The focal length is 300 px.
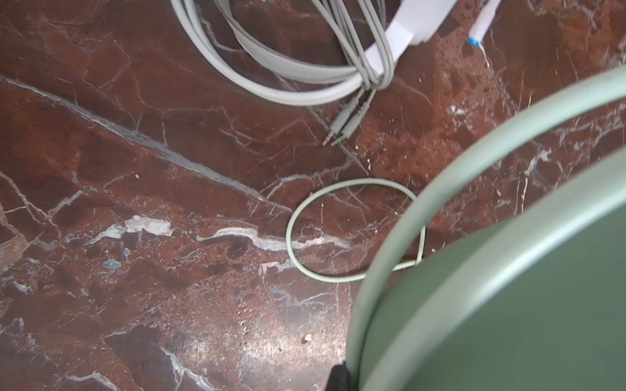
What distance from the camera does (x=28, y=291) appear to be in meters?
0.247

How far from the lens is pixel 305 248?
0.270m

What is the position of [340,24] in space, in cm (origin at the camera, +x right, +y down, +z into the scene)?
(2.2, -11.7, 22.7)

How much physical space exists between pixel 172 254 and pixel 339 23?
0.688 ft

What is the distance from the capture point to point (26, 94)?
24.8 centimetres

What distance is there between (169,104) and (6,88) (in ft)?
0.325

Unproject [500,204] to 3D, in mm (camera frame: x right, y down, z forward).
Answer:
(199, 9, 293)

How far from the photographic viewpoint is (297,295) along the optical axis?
0.269 m

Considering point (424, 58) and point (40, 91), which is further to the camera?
point (424, 58)

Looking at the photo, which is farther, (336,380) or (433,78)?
(433,78)

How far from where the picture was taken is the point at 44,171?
0.249 metres

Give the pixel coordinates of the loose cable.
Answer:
(288, 238)

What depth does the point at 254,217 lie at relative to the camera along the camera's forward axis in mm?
265

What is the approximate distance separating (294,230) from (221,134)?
9.4cm

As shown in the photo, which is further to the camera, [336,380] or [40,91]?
[40,91]

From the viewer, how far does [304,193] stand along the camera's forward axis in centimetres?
27.0

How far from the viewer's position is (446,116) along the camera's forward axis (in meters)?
0.286

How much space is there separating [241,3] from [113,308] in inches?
9.64
